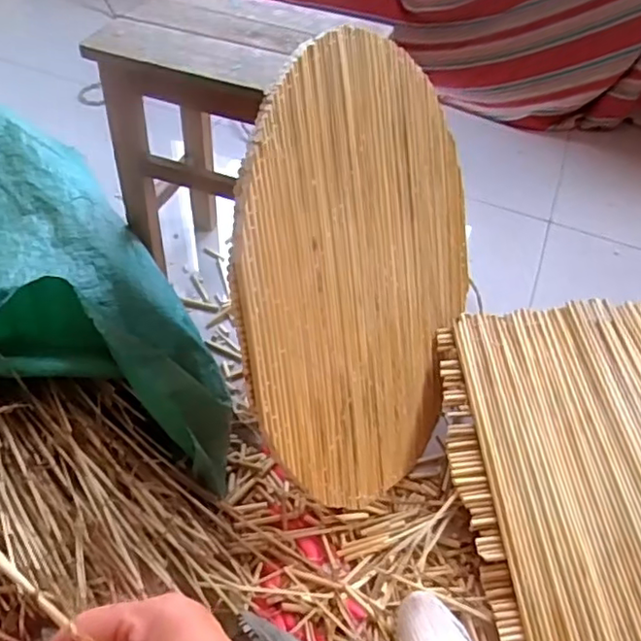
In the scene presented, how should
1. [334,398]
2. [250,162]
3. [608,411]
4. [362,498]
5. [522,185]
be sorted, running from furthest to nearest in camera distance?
[522,185]
[608,411]
[362,498]
[334,398]
[250,162]

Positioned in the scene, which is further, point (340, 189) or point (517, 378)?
point (517, 378)

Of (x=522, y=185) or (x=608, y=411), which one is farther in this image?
(x=522, y=185)

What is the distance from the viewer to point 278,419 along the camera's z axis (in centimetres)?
60.0

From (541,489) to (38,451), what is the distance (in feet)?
2.154

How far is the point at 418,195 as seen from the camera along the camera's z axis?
33.97 inches

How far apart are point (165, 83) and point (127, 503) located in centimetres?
52.6

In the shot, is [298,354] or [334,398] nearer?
[298,354]

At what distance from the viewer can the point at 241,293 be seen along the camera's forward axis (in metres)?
0.553

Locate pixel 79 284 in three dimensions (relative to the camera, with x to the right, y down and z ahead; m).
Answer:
(-0.344, -0.052, 0.868)

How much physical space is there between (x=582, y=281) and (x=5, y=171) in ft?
3.729

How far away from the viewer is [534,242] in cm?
132.6

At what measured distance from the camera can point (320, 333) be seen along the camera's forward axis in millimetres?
650

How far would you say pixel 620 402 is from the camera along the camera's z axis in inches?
35.88

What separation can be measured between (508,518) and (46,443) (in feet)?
1.979

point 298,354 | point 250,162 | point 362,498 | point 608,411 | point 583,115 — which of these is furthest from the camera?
point 583,115

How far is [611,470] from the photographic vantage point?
84.9 centimetres

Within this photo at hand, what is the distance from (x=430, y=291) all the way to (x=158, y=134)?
562 millimetres

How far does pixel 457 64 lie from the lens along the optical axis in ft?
5.393

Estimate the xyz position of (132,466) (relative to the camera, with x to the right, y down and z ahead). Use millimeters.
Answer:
(-234, 182, 758)

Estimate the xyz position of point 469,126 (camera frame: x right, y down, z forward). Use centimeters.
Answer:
(36.0, -46.8, 147.0)

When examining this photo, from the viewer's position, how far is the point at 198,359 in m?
0.848

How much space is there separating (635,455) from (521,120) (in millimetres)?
1047
